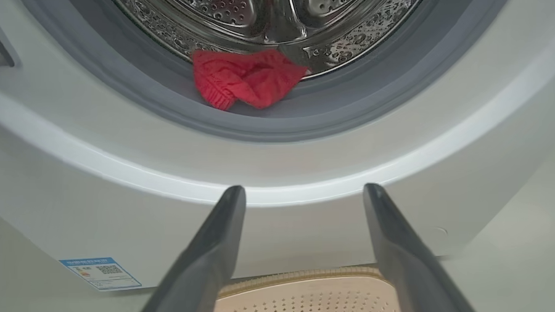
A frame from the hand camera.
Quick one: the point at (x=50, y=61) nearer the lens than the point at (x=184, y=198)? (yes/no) Yes
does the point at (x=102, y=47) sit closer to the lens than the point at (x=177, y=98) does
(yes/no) Yes
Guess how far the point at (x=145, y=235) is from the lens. 0.334 m
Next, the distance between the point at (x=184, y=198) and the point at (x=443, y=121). 0.246 m
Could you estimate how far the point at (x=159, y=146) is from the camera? 0.266 m
